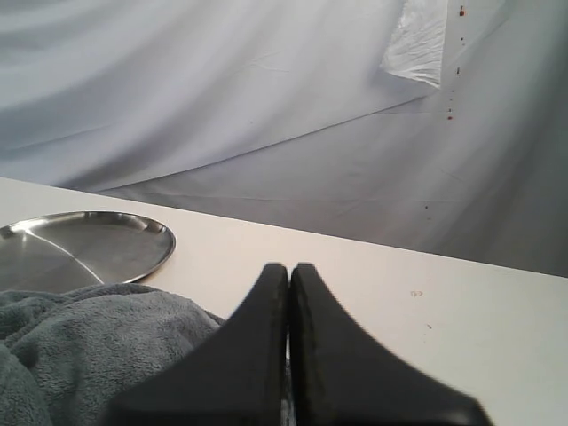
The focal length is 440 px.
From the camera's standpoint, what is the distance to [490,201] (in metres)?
1.172

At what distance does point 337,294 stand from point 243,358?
500mm

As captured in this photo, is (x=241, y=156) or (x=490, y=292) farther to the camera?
(x=241, y=156)

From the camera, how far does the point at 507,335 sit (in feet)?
1.647

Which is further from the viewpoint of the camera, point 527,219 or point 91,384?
point 527,219

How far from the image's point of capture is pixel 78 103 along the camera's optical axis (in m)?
1.273

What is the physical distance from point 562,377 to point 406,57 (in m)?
0.819

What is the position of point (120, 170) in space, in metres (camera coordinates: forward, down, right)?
(1.333, -0.074, -0.494)

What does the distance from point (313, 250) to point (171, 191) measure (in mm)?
778

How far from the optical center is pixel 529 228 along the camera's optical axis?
1172mm

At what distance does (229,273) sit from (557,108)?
3.101 ft

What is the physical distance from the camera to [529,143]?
111.3cm

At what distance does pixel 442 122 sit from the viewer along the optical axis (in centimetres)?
113.9

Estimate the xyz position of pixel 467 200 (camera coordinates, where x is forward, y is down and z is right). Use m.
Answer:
(1.183, 0.014, 0.495)

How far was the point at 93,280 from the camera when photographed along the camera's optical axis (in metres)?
0.539

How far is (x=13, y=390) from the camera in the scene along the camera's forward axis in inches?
10.10

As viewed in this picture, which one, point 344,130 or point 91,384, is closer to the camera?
point 91,384
